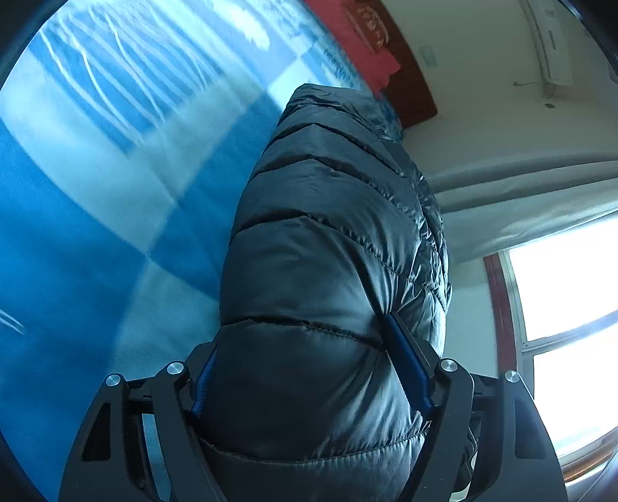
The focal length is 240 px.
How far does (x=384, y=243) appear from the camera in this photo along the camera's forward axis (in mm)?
119

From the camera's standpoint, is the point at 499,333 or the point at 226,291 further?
the point at 499,333

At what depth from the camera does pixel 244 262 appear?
10.8cm

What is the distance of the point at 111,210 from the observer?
93 mm

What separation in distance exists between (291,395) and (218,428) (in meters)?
0.032

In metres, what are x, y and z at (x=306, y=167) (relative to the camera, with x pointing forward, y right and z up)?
(0.130, -0.001, 0.047)

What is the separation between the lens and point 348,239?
0.355 ft

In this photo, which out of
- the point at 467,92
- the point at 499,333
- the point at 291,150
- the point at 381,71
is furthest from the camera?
the point at 467,92

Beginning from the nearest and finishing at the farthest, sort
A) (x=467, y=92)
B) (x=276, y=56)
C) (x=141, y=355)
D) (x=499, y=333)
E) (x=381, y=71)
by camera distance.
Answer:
(x=141, y=355)
(x=276, y=56)
(x=499, y=333)
(x=381, y=71)
(x=467, y=92)

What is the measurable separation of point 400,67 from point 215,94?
1.664 m

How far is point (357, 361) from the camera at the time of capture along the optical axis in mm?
90

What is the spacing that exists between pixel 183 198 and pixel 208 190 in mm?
23

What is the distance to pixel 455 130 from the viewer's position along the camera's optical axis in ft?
4.041

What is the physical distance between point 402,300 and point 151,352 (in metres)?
0.138

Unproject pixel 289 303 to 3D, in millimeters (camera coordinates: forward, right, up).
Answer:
(92, -8, -20)

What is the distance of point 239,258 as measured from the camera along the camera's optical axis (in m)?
0.111

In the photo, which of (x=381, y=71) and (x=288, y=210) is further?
(x=381, y=71)

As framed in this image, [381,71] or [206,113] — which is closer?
[206,113]

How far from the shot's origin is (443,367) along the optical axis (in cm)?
6.7

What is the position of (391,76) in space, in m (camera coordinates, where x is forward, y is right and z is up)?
(1.238, 0.560, 1.204)

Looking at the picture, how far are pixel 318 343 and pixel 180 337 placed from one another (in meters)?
0.084

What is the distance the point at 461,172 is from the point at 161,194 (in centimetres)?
114.7

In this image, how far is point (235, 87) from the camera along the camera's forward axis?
0.191m
